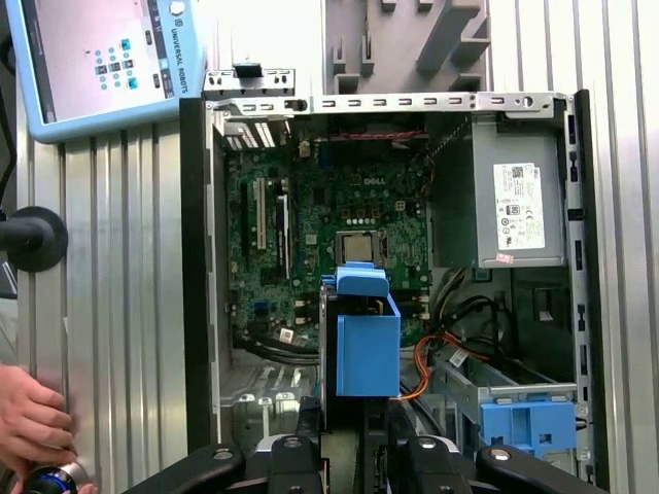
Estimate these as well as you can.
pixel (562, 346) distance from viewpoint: 377 mm
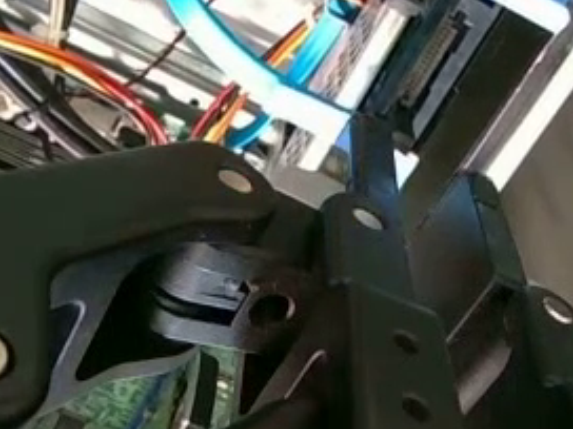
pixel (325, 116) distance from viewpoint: 178 mm
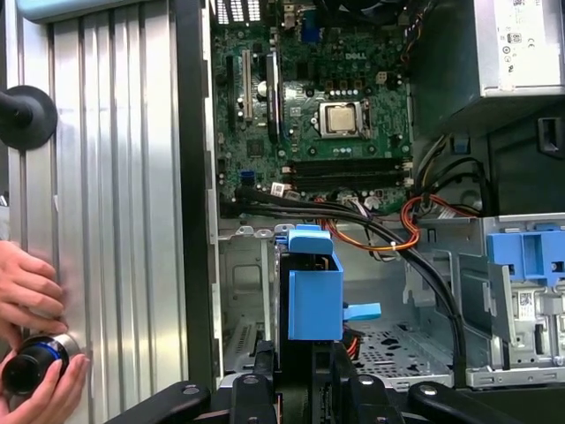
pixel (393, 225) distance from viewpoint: 437 mm
